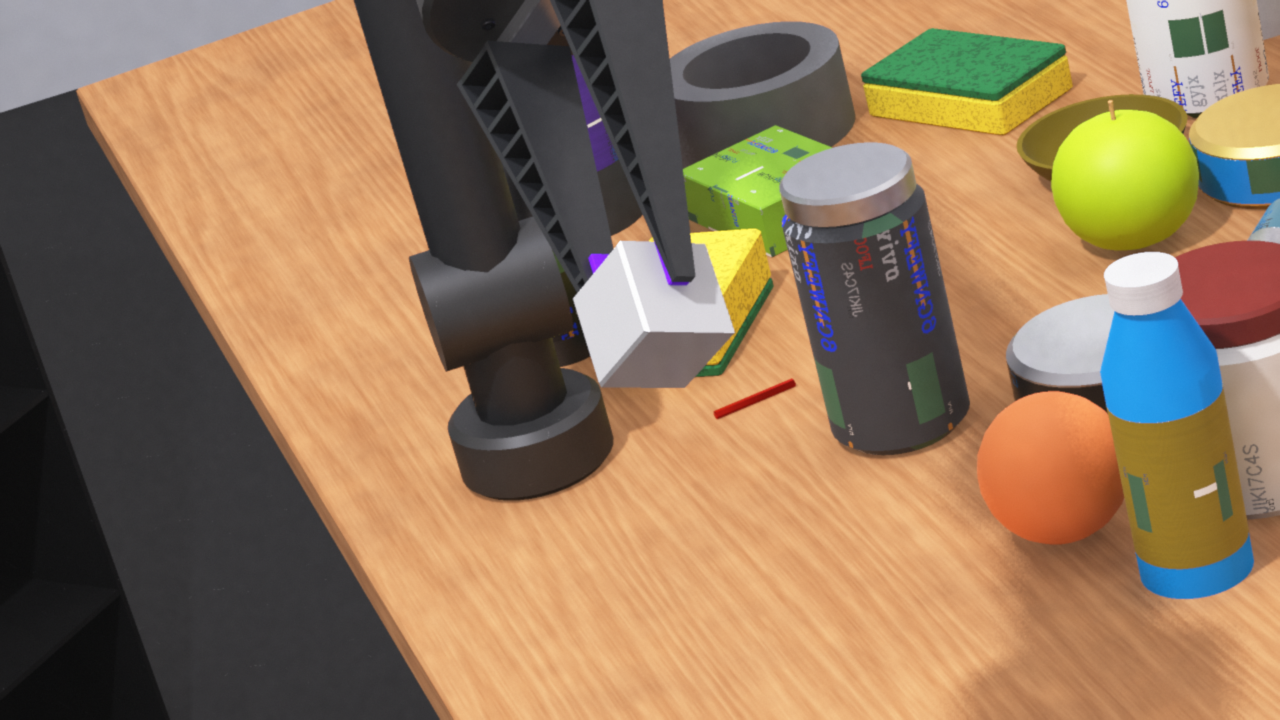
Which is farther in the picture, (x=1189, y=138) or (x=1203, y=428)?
(x=1189, y=138)

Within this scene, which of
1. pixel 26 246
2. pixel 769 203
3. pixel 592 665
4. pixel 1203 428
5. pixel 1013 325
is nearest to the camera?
pixel 1203 428

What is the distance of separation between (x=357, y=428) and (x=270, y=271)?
0.238m

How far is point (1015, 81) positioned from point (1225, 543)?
0.526 meters

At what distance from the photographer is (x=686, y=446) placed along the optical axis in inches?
63.58

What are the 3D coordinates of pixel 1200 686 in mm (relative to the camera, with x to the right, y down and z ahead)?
(226, 131, 1329)

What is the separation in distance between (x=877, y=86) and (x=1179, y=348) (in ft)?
1.931

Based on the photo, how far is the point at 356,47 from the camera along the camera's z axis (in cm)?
223.5

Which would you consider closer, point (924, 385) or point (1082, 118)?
point (924, 385)

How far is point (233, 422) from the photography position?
3.706m

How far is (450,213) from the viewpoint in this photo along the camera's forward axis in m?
1.556

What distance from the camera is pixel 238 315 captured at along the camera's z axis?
188.4 centimetres

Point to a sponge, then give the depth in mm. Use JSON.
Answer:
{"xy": [967, 81], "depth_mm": 1862}

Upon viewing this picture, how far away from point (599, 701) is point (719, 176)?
470 mm

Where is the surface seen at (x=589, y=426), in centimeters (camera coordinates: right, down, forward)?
(-2.4, 3.2, 160.1)

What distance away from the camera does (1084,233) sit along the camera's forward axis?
1673 millimetres

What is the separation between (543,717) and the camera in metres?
1.426

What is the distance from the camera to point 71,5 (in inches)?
188.28
